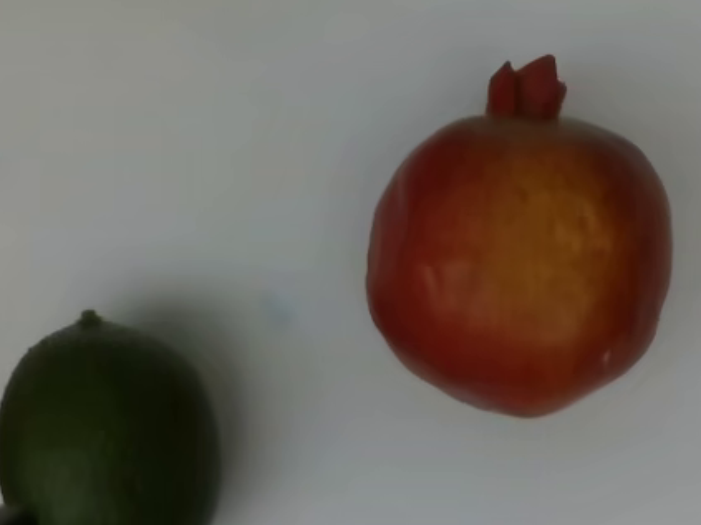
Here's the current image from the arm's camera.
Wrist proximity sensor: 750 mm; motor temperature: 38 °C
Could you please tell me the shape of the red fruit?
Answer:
Roughly round, with a pointed crown
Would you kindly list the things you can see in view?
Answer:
A red pomegranate and a dark green fruit are on a white surface.
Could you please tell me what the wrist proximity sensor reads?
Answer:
The wrist proximity sensor reads 750 mm.
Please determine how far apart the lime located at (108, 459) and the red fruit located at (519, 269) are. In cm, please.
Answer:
11.5 centimeters
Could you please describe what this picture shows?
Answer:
The picture looks down on a shiny red and orange pomegranate at the right and a dark green, lime-like fruit at the lower left, both resting on a plain white surface.
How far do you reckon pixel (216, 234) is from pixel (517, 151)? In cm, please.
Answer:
11.3 centimeters
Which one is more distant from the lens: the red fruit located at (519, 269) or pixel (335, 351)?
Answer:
Pixel (335, 351)
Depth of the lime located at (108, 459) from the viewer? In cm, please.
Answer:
25.6 centimeters
